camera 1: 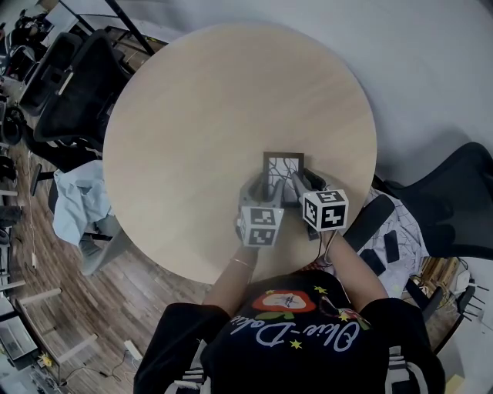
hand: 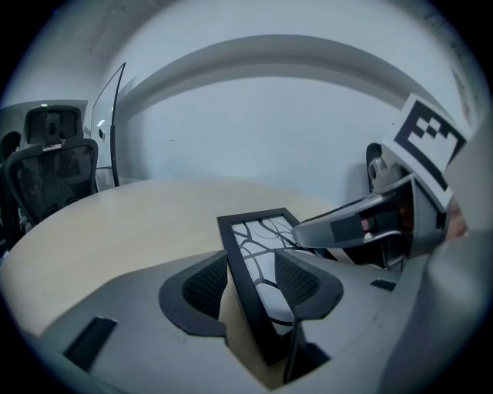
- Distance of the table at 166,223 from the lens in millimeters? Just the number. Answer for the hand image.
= 194
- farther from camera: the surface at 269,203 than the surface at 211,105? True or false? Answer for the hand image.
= false
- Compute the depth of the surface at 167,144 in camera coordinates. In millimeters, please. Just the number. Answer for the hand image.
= 726
